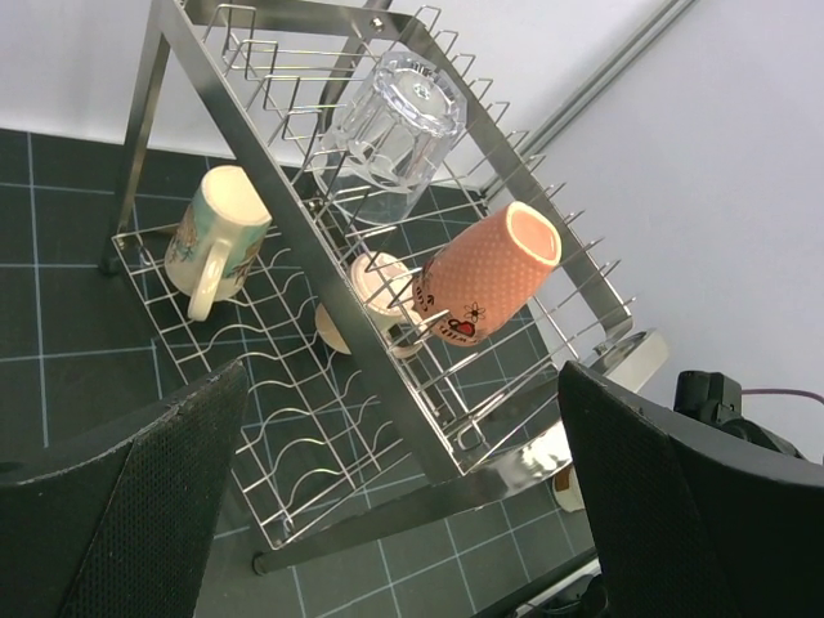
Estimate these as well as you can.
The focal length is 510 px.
<question>Which sideways direction, left or right, would bring the gripper nearer to the pale pink mug at (482, 277) as the camera sees it?</question>
<answer>right</answer>
<question>Sorting objects by depth in ascending order, with depth measured from the camera, which comes first, the pale pink mug at (482, 277) or the cream mug at (215, 243)?</question>
<answer>the pale pink mug</answer>
<question>The gripper is over the cream mug at (215, 243) and must go to the pale pink mug at (482, 277). Which way across the image should it move, right or left?</question>
<answer>right</answer>
<question>If I widen the canvas only on the side opposite where the cream mug at (215, 243) lies relative to the gripper, do I extend the left or right edge?</question>
<answer>right</answer>
<question>If the camera may only move in a straight line, which of the cream mug at (215, 243) or the pale pink mug at (482, 277) is the shorter trip to bump?</question>
<answer>the pale pink mug</answer>
